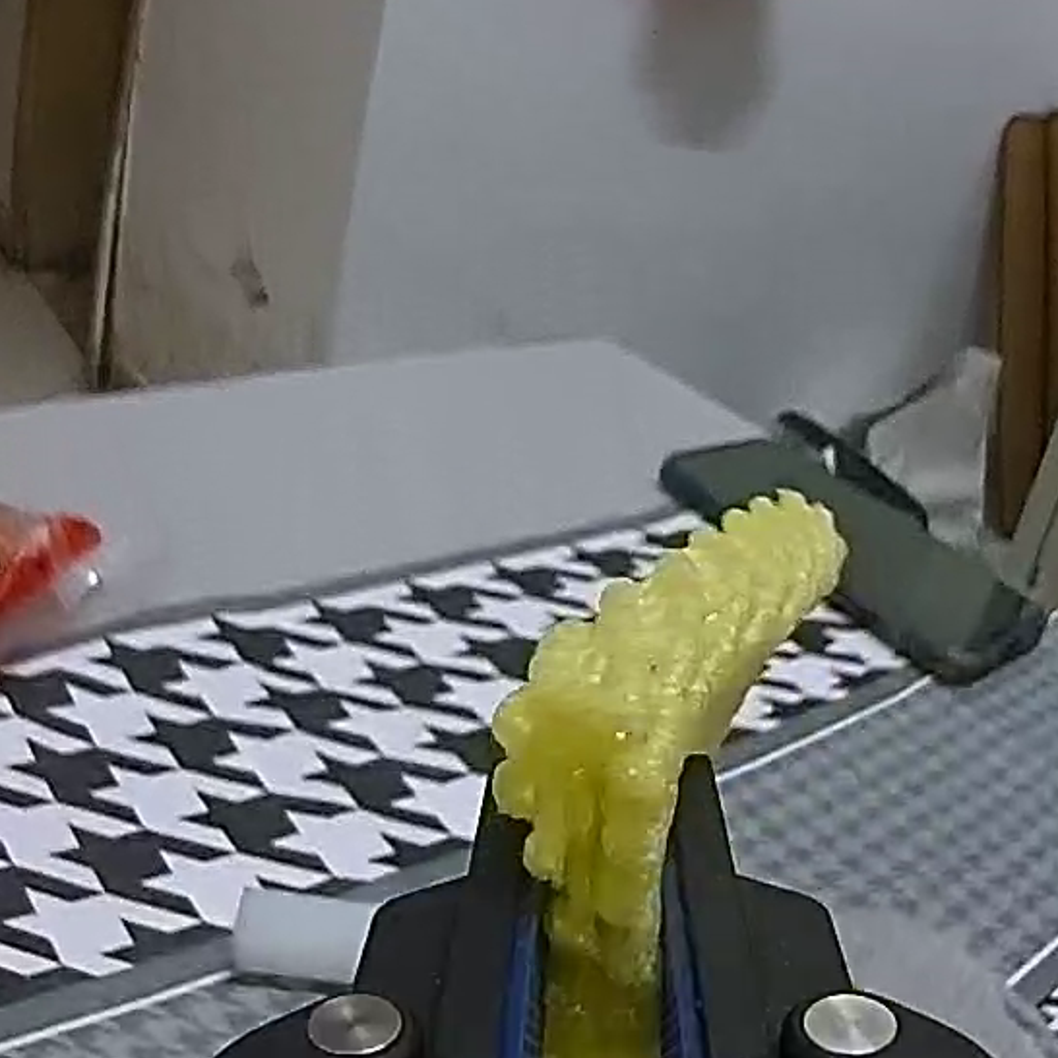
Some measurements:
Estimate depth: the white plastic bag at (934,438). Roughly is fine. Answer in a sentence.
It's 205 centimeters away.
